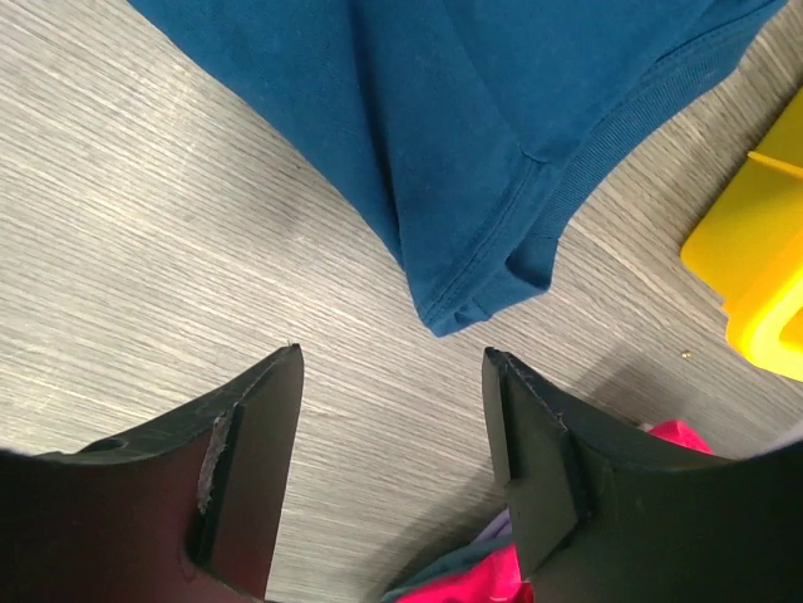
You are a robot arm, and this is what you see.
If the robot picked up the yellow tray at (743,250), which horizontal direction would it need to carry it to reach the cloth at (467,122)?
Left

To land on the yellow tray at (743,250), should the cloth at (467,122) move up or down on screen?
Down

